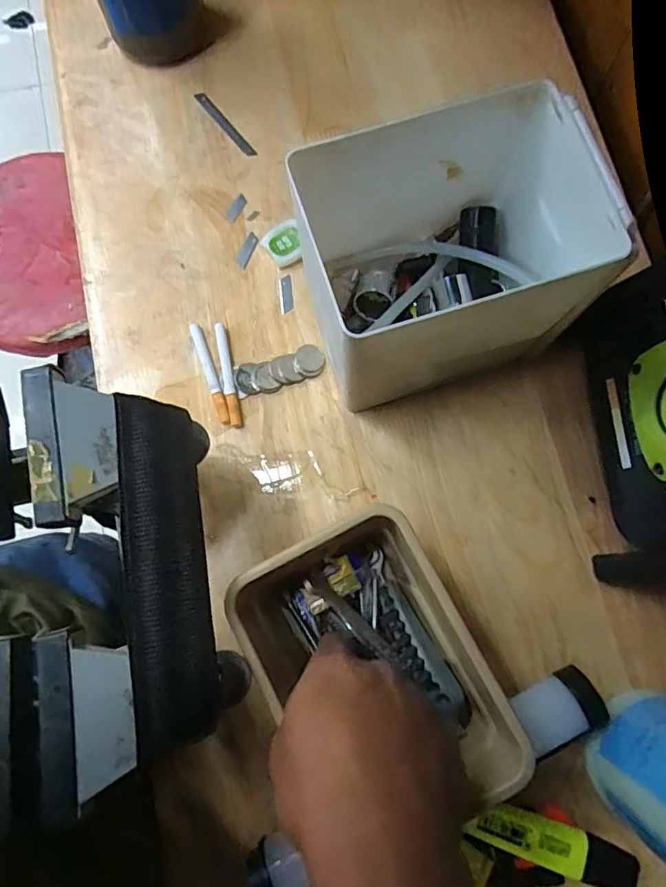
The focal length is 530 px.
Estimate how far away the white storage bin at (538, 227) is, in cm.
34.6
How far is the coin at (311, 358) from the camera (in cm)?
41.4
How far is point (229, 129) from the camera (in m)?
0.461
